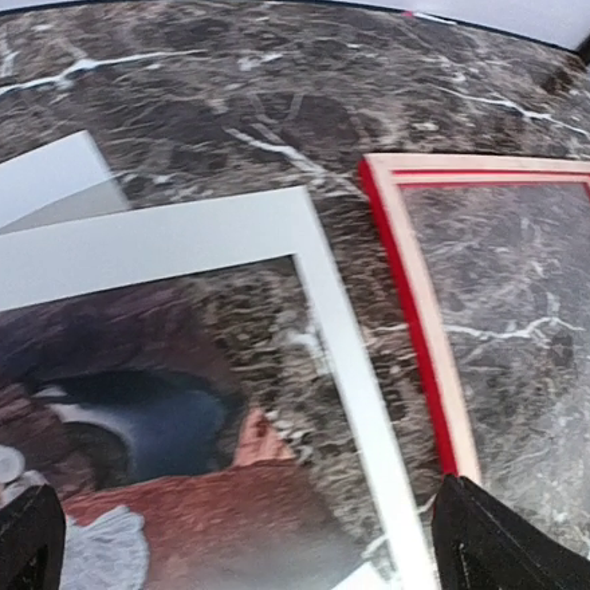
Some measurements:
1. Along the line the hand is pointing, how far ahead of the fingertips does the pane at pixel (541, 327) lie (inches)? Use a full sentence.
In the gripper's forward direction, the gap from the tips to the pane at pixel (541, 327) measures 8.7 inches.
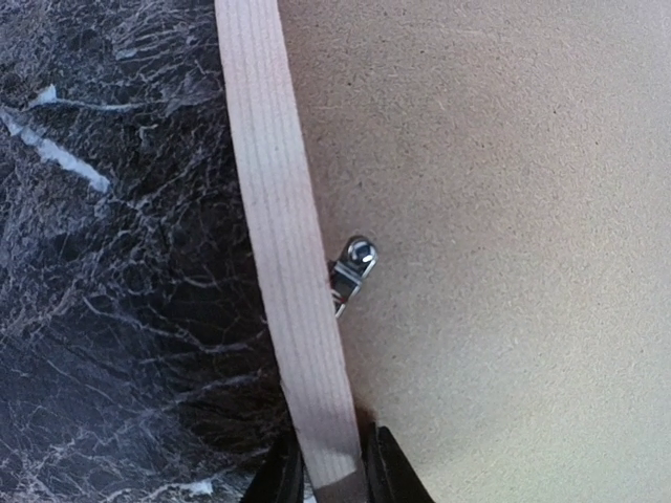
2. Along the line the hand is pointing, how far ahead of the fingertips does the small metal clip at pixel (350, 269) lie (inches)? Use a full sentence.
In the gripper's forward direction, the gap from the tips to the small metal clip at pixel (350, 269) measures 0.7 inches.
